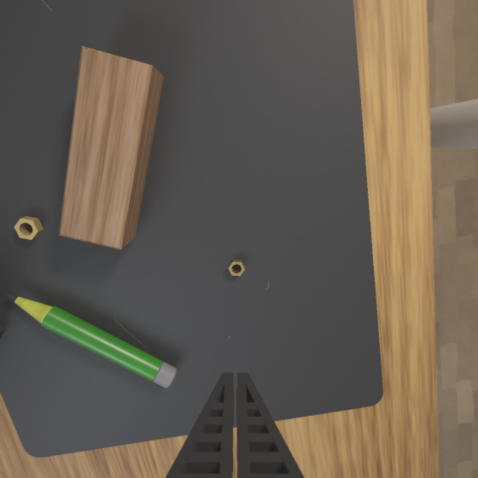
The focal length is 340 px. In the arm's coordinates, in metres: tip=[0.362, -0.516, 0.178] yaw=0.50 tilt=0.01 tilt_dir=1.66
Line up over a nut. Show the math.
Nut: at (236, 272)
Spot straight below the gripper: (234, 256)
Error right in the image: about 0.001 m
Error up in the image: about -0.010 m
Image right, in the arm's axes = (cos(yaw), sin(yaw)) = (cos(0.50), sin(0.50)) = (0.878, 0.479)
Image up, in the arm's axes = (-sin(yaw), cos(yaw)) = (-0.479, 0.878)
Move = error right * image right + error up * image up = 0.001 * (0.878, 0.479) + (-0.010) * (-0.479, 0.878) = (0.006, -0.008) m
Target = tip + move = (0.362, -0.516) + (0.006, -0.008) = (0.368, -0.524) m
Length of the move = sqrt(0.006^2 + (-0.008)^2) = 0.010 m
Lined up to begin with (within 0.02 m)? 0.010 < 0.02, so yes
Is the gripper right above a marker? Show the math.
Marker: at (98, 341)
Spot straight below the gripper: (234, 256)
Error right in the image: about -0.091 m
Error up in the image: about -0.055 m
Image right, in the arm's axes = (cos(yaw), sin(yaw)) = (cos(0.50), sin(0.50)) = (0.878, 0.479)
Image up, in the arm's axes = (-sin(yaw), cos(yaw)) = (-0.479, 0.878)
Move = error right * image right + error up * image up = -0.091 * (0.878, 0.479) + (-0.055) * (-0.479, 0.878) = (-0.054, -0.092) m
Target = tip + move = (0.362, -0.516) + (-0.054, -0.092) = (0.308, -0.608) m
Length of the move = sqrt((-0.054)^2 + (-0.092)^2) = 0.107 m
Lined up (within 0.02 m)? 0.107 >= 0.02, so no
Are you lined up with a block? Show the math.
Block: at (109, 148)
Spot straight below the gripper: (234, 256)
Error right in the image: about -0.065 m
Error up in the image: about 0.070 m
Image right, in the arm's axes = (cos(yaw), sin(yaw)) = (cos(0.50), sin(0.50)) = (0.878, 0.479)
Image up, in the arm's axes = (-sin(yaw), cos(yaw)) = (-0.479, 0.878)
Move = error right * image right + error up * image up = -0.065 * (0.878, 0.479) + 0.070 * (-0.479, 0.878) = (-0.091, 0.030) m
Target = tip + move = (0.362, -0.516) + (-0.091, 0.030) = (0.271, -0.486) m
Length of the move = sqrt((-0.091)^2 + 0.030^2) = 0.096 m
Lined up (within 0.02 m)? 0.096 >= 0.02, so no
